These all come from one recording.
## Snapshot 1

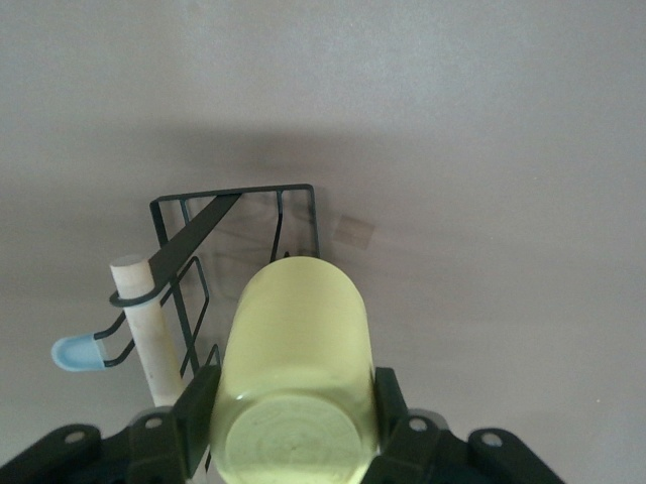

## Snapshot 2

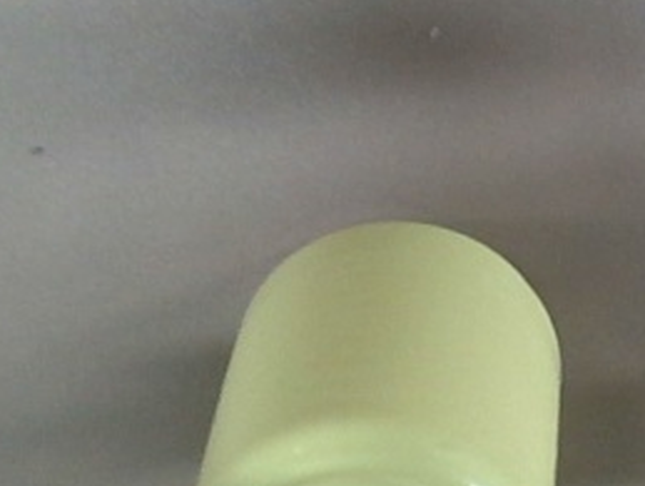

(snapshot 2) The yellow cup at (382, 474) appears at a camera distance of 138 mm.
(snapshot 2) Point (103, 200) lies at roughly 222 mm from the camera.
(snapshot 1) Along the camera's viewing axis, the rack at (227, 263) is 336 mm out.
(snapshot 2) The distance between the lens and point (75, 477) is 242 mm.
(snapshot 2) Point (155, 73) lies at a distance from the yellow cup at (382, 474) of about 110 mm.
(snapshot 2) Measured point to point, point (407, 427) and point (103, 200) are 105 mm apart.
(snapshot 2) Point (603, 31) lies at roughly 196 mm from the camera.
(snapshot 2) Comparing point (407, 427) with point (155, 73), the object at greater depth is point (155, 73).
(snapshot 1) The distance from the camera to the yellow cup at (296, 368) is 126 mm.
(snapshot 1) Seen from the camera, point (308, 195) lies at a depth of 314 mm.
